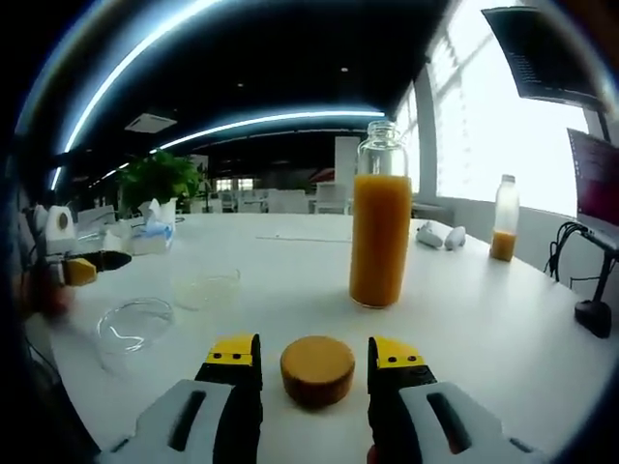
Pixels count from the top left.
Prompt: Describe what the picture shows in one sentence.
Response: A gripper's two yellow-tipped fingers are on either side of a round brown object above a white table, with a bottle of orange liquid, clear dishes and a tissue box in an office-like room.

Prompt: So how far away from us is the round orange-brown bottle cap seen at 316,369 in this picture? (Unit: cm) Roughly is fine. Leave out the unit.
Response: 10

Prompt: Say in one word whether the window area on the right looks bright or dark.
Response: Bright

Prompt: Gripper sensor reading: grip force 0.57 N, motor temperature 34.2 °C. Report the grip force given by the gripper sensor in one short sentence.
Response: The grip force is 0.57 N.

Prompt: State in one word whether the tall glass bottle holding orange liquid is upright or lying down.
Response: Upright

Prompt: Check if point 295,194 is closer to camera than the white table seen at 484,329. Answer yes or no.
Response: No

